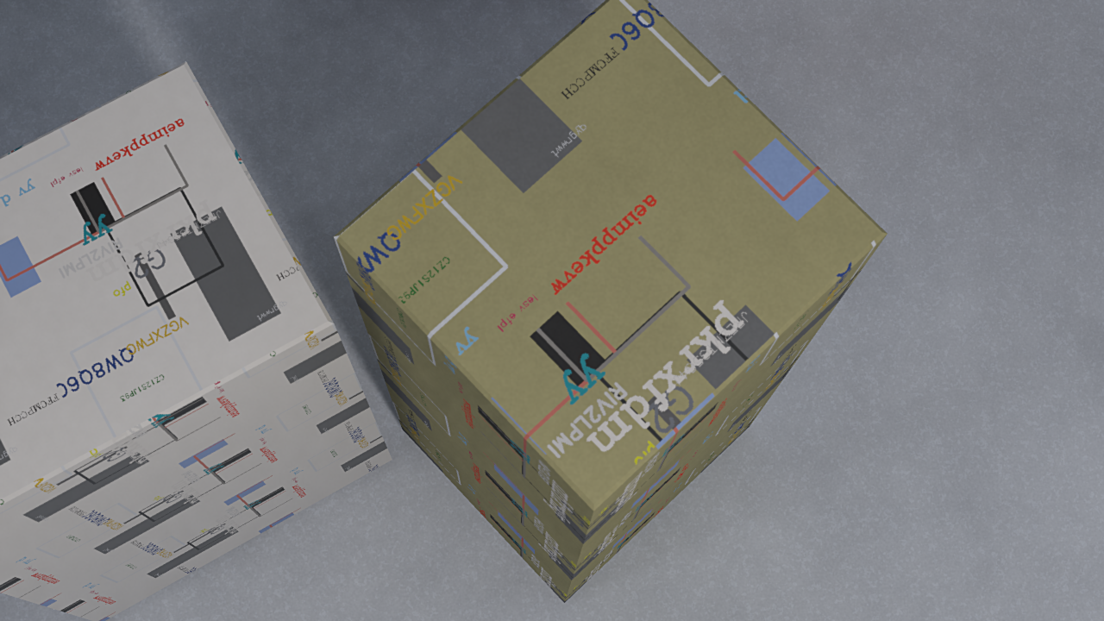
Measured from the camera, pixel (682, 334) is 30.7 centimetres away.
Depth comparison of the box near (599, 285) and pixel (337, 455): the farther is pixel (337, 455).
Pixel (298, 484) is at a depth of 45.6 centimetres.
